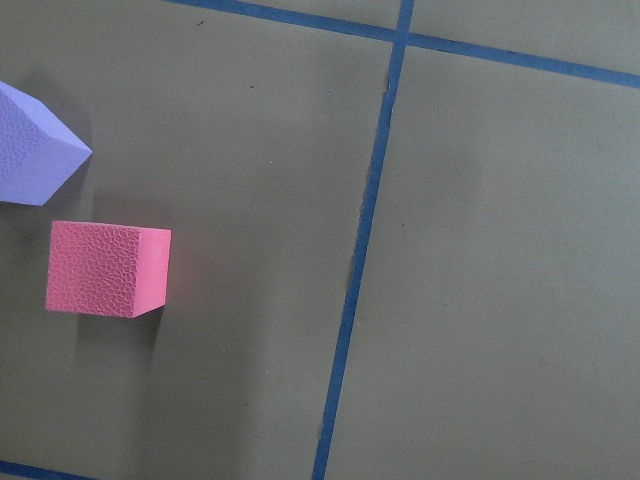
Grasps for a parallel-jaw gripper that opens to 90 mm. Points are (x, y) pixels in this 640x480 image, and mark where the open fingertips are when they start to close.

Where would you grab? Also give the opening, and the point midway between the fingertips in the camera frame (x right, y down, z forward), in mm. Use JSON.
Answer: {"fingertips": [[104, 318], [114, 212]], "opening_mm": 78, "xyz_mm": [-156, 20, 339]}

